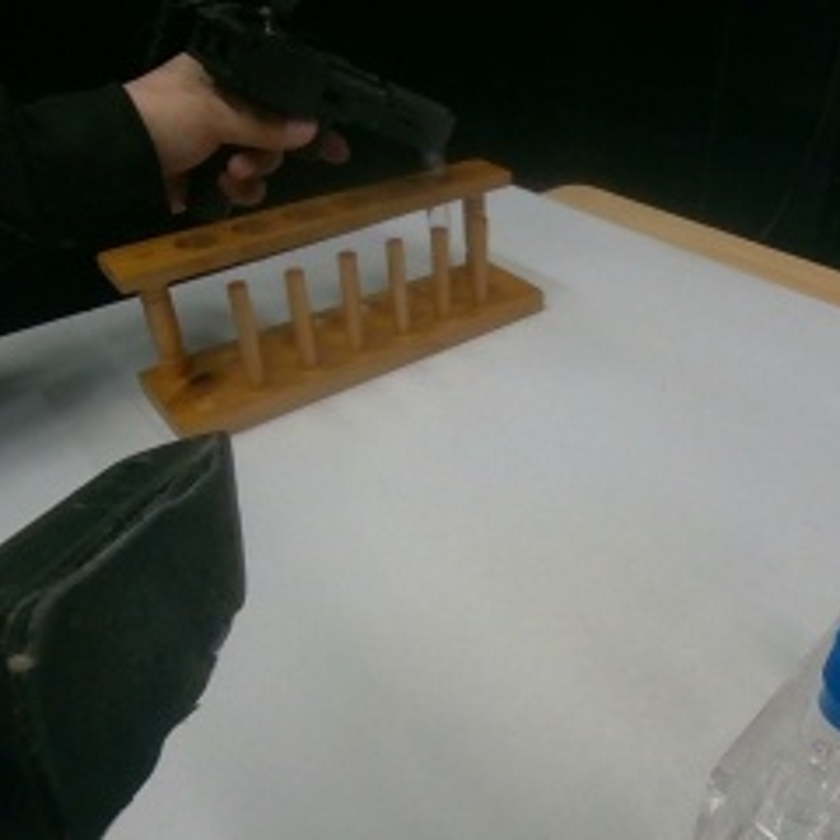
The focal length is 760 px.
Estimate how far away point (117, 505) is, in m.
0.07
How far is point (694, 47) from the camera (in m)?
1.52
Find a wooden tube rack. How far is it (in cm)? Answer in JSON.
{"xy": [225, 386], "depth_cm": 40.5}
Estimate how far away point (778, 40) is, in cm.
148.4
